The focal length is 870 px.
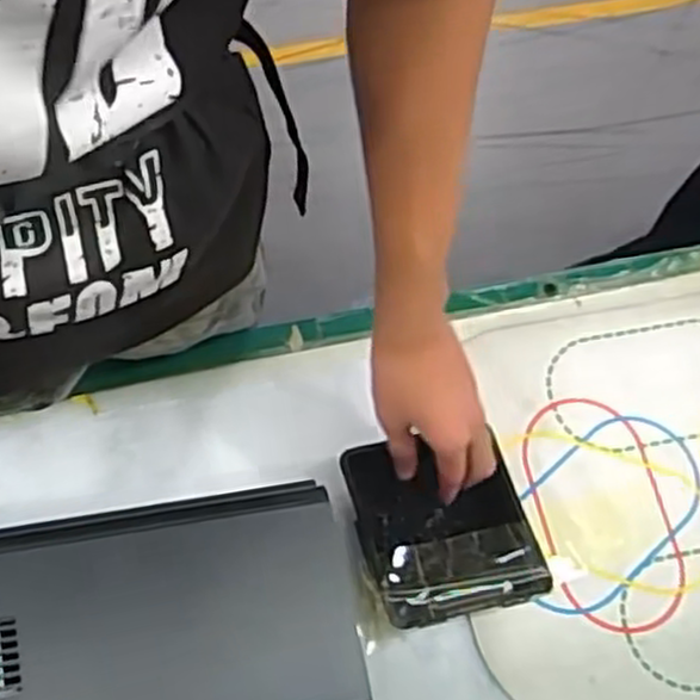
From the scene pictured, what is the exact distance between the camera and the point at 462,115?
18.83 inches

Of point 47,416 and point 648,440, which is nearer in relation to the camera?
point 47,416

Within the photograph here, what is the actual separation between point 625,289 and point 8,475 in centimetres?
54.7

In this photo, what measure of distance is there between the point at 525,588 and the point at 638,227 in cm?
154.1

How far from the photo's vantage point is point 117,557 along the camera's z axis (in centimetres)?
45.4

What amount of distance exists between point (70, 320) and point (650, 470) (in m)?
0.509

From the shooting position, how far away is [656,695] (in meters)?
0.668

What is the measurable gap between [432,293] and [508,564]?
211mm

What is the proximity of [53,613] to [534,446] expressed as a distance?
42.5cm

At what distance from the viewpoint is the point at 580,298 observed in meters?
0.798

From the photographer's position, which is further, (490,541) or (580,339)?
(580,339)

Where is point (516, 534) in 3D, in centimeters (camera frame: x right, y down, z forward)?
(11.9, 13.4, 64.1)

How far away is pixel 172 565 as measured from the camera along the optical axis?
0.458 meters

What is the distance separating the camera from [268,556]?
0.460 metres

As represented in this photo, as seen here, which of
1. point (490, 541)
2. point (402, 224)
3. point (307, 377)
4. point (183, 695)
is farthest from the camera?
point (307, 377)

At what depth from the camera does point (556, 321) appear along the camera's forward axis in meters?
0.792

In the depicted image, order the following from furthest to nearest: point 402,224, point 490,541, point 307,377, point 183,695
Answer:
1. point 307,377
2. point 490,541
3. point 402,224
4. point 183,695

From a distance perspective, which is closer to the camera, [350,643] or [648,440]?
[350,643]

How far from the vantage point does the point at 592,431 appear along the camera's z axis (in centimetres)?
74.9

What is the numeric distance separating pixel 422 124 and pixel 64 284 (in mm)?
206

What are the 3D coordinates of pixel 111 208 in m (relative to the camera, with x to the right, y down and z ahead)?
(-0.111, -0.065, 0.398)

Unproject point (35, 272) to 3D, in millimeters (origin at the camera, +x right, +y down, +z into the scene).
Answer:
(-144, -35, 386)

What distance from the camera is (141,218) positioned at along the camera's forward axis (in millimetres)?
398
